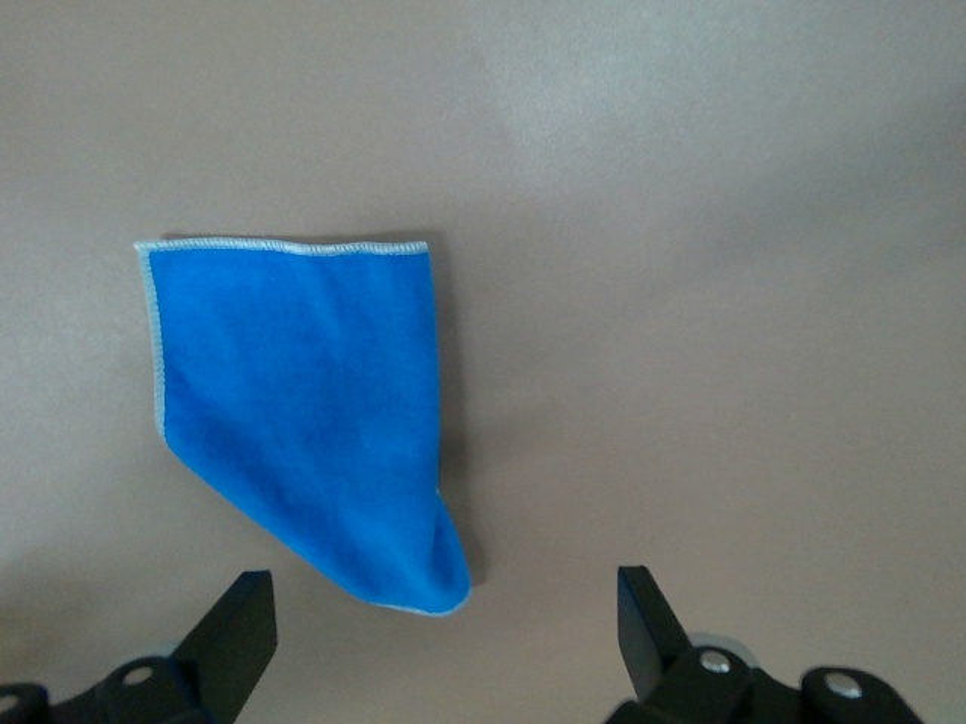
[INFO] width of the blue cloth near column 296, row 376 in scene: 17.2cm
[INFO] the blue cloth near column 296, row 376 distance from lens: 35.8cm
